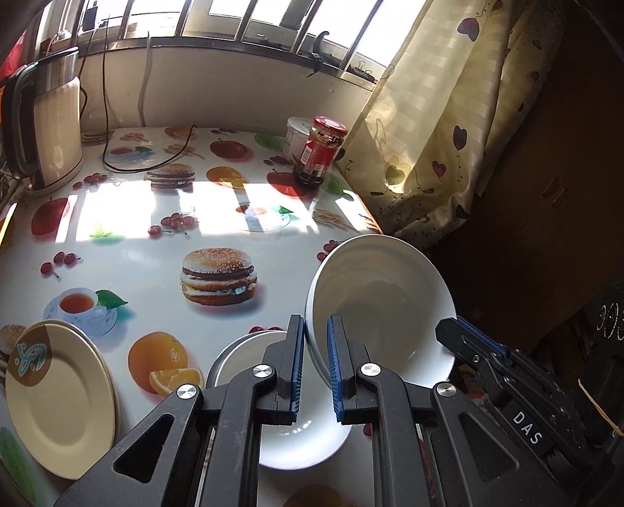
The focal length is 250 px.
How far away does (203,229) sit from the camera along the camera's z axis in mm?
315

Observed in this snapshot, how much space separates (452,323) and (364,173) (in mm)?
536

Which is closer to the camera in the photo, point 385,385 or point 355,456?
point 385,385

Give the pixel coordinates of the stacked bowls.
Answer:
(302, 440)

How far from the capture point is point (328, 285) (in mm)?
151

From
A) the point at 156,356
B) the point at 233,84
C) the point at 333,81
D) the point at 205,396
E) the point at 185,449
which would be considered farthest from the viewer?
the point at 333,81

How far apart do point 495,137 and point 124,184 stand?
1066 mm

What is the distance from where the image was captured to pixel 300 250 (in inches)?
14.08

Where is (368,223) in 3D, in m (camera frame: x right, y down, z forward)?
(0.110, -0.058, 0.470)

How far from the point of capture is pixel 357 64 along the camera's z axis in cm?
53.6

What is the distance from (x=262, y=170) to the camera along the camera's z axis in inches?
18.06

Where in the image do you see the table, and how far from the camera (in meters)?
(134, 264), 0.240 meters

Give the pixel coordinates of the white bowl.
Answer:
(381, 300)

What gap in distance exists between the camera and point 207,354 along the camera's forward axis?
0.218m

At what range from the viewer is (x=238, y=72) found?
17.12 inches

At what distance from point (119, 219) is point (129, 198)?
0.151ft

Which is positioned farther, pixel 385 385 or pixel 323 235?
pixel 323 235

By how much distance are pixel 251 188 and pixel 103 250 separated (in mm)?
263

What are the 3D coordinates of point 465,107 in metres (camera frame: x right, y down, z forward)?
(0.373, -0.360, 0.437)

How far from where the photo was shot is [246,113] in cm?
52.8
